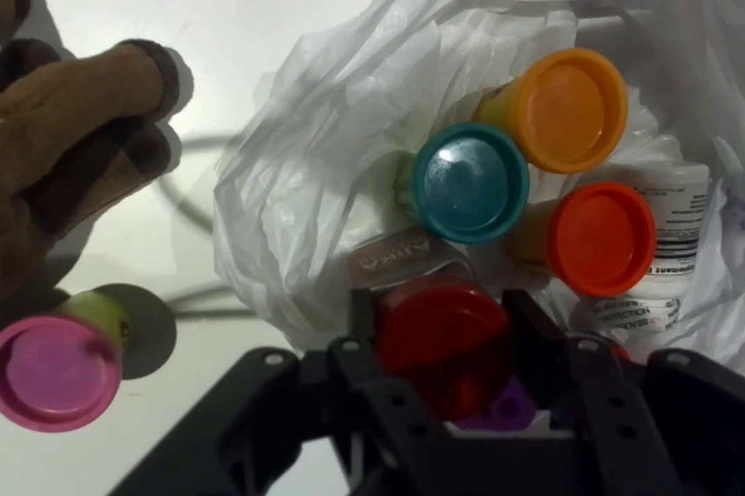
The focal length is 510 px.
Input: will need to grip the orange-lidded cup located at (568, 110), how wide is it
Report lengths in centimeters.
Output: 5.2cm wide.
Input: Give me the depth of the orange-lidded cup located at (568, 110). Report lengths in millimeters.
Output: I'd estimate 215mm.
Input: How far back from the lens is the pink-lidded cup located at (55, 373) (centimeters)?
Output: Somewhere near 20.9cm.
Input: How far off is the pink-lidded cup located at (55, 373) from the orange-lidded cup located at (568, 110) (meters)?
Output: Roughly 0.242m in a straight line.
